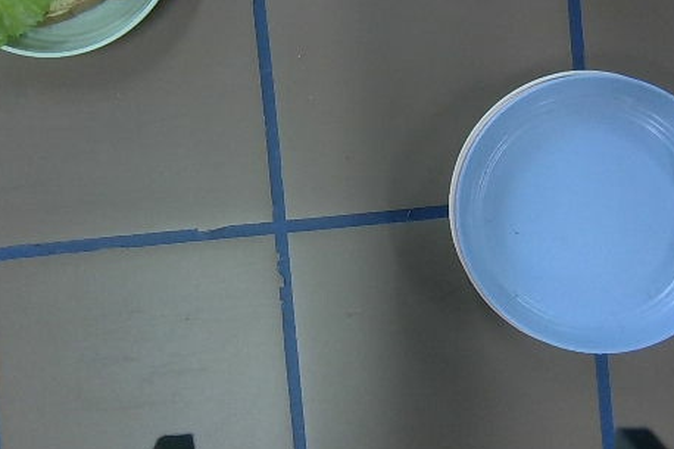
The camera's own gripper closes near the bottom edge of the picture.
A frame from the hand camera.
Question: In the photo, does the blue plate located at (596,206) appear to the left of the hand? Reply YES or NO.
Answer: NO

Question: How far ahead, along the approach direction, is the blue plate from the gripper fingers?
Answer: Along the tool axis, the blue plate sits beyond the tool tip by 14.7 inches.

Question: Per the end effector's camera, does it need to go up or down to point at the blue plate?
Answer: Judging by the wrist camera, the tool tip reaches alignment with the blue plate by moving up.

